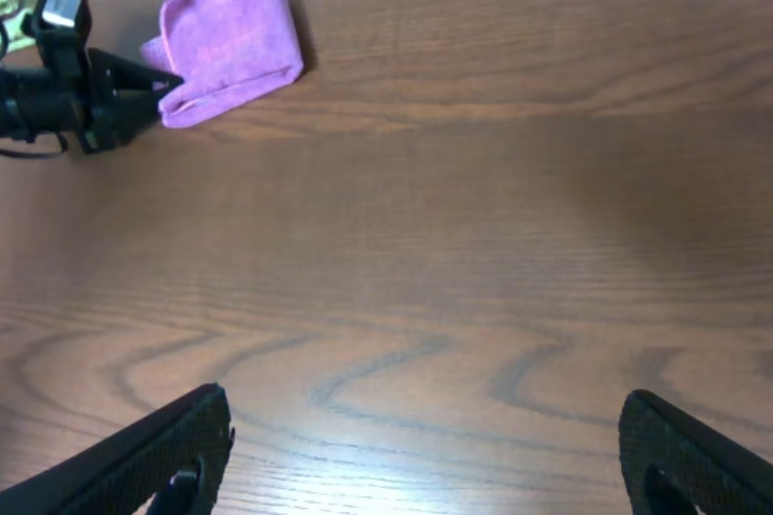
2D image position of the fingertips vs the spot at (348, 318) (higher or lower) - Lower.
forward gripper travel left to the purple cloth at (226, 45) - 40.1 centimeters.
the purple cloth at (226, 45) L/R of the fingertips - Left.
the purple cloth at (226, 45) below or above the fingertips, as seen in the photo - Above.
